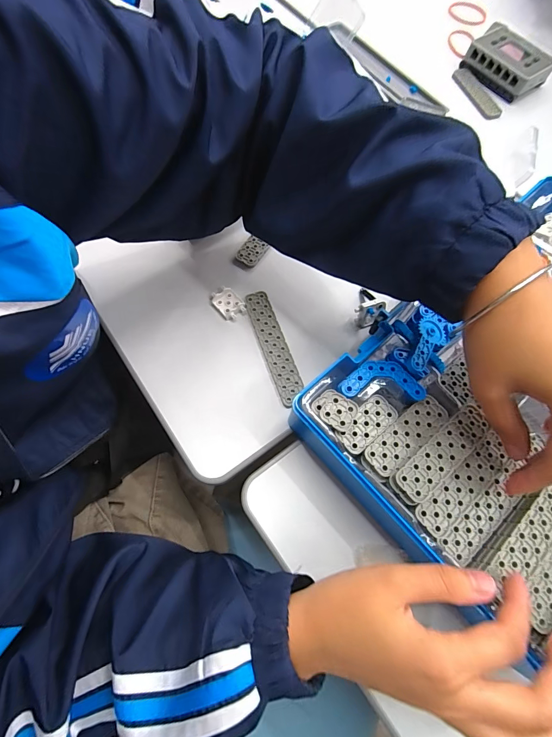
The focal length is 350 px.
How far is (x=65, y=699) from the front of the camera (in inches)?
9.25

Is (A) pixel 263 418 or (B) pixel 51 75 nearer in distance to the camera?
(B) pixel 51 75

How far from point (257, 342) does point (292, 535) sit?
17.9cm

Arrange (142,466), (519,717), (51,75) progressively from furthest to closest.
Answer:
1. (142,466)
2. (519,717)
3. (51,75)

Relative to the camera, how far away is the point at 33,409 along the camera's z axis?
0.823 feet

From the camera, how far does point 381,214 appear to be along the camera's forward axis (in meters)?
0.225

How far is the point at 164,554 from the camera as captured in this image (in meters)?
0.322

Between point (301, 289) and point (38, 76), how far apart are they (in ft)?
0.871

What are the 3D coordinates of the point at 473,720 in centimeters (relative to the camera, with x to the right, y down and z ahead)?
(10.5, 18.9, 19.5)

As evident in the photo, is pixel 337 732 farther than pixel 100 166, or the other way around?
pixel 337 732

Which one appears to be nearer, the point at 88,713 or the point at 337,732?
the point at 88,713

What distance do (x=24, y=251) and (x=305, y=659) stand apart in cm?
28.1

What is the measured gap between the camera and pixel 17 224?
15.6cm

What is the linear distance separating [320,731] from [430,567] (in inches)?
18.14

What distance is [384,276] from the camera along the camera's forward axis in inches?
9.67

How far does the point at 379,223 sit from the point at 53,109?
0.613ft

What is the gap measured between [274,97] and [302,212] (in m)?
0.072

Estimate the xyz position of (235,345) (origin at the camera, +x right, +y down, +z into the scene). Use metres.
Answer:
(-0.042, -0.023, 0.352)

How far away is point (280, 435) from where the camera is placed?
1.060ft

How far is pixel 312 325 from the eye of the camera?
366 mm

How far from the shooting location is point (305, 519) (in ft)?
1.004

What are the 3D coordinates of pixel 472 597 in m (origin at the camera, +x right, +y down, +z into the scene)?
(0.116, 0.136, 0.215)

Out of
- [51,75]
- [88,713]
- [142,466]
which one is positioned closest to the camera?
[51,75]
